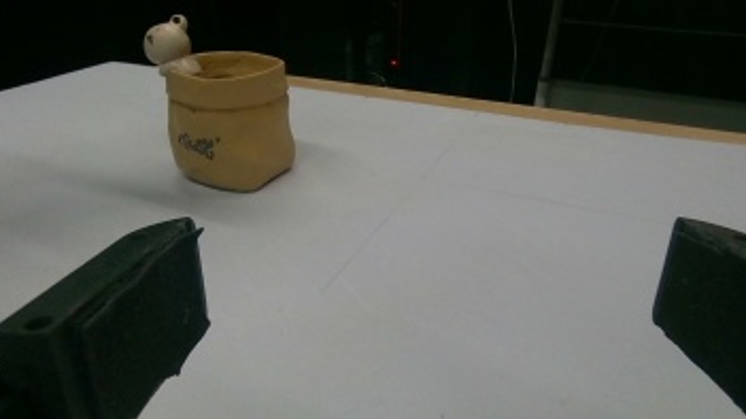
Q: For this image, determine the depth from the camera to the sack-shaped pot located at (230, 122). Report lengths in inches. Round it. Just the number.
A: 11
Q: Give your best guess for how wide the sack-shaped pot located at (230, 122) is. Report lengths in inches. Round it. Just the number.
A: 3
